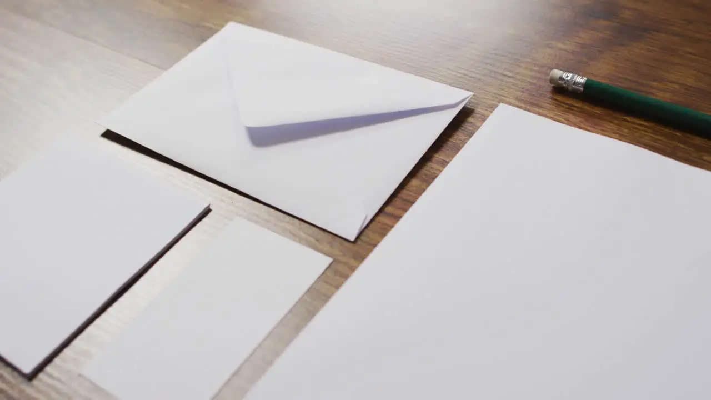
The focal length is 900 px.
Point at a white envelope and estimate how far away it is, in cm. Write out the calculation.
Position in the image: (290, 122)
Endpoints: (105, 116), (429, 142)
Size in pixels = sqrt((429 - 105)^2 + (142 - 116)^2) = 325 px
Actual size: about 14.5 cm
Distance = focal length * actual size / size in pixels = 900 * 14.5 / 325 = 40.2 cm
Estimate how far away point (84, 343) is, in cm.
34.1
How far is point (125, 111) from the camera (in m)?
0.421
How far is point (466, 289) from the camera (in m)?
0.343
